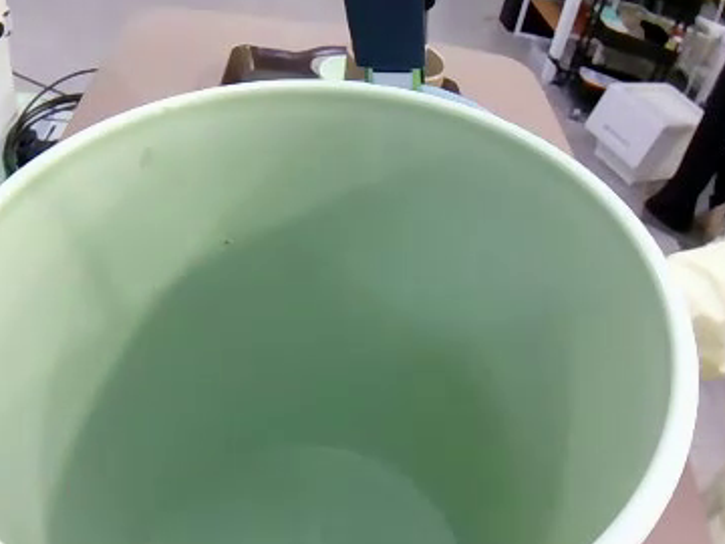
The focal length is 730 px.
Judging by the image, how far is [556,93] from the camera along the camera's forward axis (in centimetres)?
307.8

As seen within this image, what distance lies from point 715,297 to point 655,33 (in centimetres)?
274.0

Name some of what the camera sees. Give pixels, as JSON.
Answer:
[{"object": "pale green tumbler", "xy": [307, 440]}]

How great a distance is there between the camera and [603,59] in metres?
3.024

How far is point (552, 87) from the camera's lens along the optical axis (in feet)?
10.285

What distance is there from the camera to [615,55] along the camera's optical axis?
9.654ft

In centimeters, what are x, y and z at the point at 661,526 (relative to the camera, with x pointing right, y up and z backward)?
(23.1, -18.7, -50.1)

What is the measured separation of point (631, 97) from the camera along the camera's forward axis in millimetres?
2518

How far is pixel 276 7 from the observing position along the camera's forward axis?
10.549 feet

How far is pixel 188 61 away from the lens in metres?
0.870

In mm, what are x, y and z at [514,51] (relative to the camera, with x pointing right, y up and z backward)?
(738, 1060, -3366)

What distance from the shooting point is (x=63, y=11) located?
9.437ft

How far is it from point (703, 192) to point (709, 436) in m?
1.072
